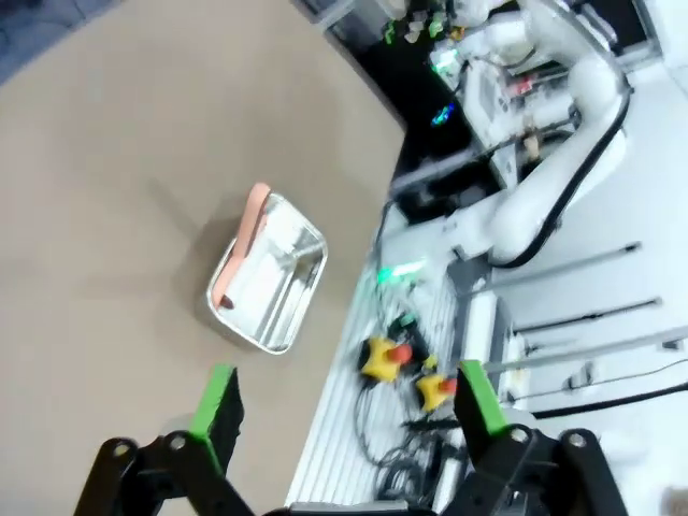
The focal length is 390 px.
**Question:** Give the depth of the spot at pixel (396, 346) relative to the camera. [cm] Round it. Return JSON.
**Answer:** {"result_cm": 84}

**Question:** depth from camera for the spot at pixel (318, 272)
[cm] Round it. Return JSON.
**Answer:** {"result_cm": 52}

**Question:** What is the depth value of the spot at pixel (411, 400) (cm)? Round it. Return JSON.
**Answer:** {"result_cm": 94}

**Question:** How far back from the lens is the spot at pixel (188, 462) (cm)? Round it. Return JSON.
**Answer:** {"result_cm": 8}

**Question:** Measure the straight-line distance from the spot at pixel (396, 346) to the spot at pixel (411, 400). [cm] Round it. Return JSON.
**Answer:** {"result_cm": 20}

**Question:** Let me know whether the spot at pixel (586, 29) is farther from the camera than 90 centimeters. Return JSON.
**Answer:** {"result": false}

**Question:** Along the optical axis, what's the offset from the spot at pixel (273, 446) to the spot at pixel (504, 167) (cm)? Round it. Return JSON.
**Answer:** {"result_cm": 145}

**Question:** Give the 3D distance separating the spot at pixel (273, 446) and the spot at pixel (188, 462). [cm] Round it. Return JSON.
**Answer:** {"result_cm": 43}

